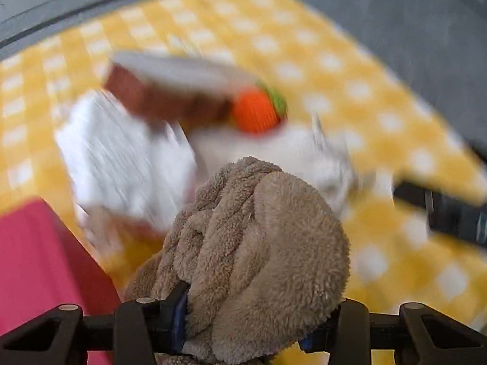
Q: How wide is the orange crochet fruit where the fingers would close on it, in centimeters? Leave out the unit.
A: 4.7
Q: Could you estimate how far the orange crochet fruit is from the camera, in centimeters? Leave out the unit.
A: 30.0
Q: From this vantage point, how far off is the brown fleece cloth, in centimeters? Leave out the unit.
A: 10.7
